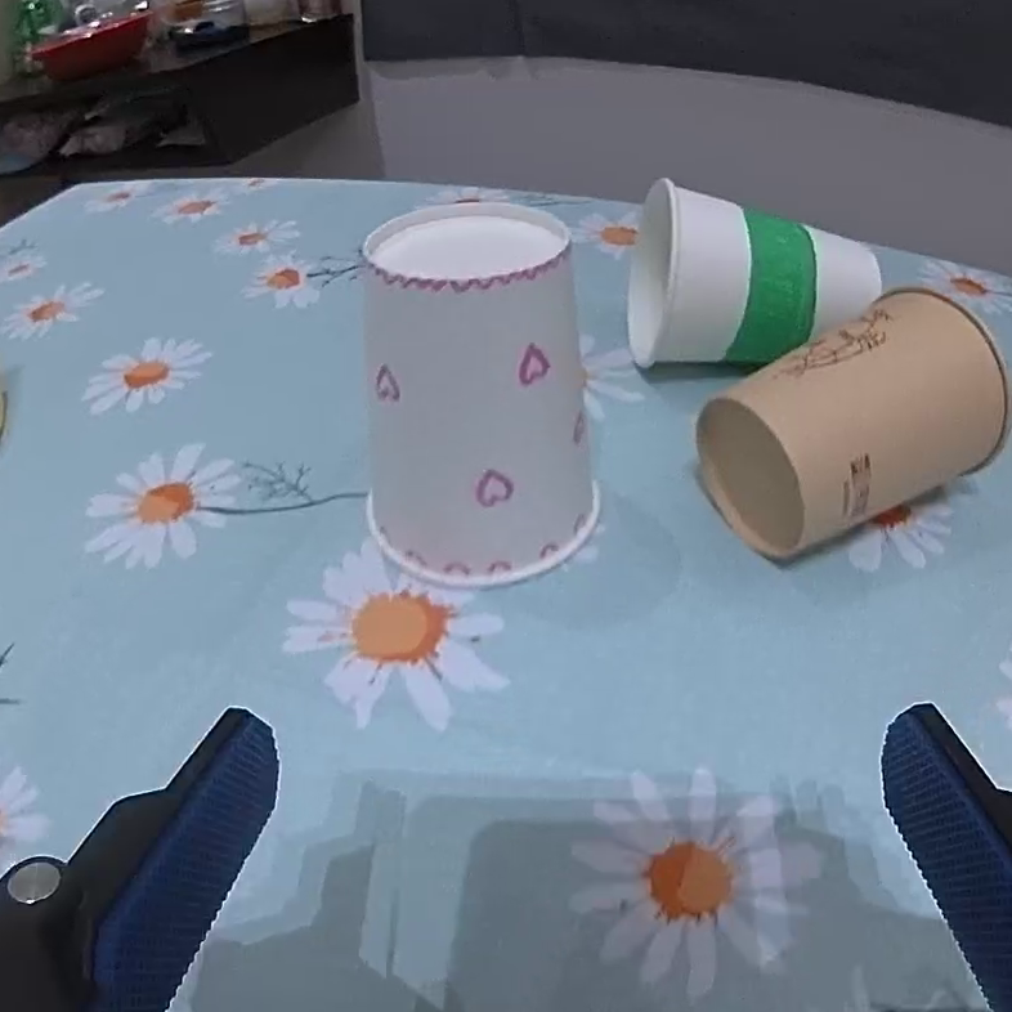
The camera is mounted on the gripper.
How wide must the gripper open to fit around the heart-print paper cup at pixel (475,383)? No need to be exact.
approximately 2 inches

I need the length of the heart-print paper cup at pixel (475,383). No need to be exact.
approximately 4 inches

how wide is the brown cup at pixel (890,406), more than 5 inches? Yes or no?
no

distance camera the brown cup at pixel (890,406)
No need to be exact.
approximately 8 inches

